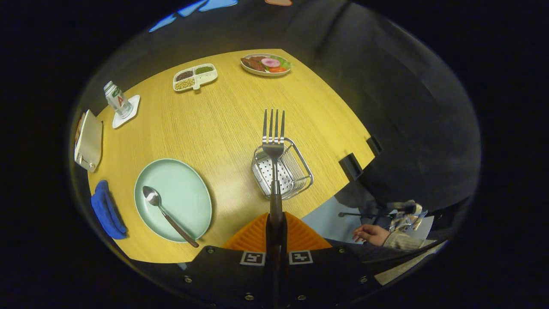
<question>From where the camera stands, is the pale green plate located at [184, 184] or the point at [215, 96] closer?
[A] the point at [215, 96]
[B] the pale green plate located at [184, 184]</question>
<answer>[B] the pale green plate located at [184, 184]</answer>
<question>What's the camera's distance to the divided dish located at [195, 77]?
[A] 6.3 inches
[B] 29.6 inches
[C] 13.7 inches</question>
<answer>[C] 13.7 inches</answer>
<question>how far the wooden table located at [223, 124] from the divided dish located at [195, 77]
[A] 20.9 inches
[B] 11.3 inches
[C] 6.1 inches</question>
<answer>[B] 11.3 inches</answer>
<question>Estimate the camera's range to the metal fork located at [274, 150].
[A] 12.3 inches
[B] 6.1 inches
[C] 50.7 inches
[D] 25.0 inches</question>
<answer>[B] 6.1 inches</answer>
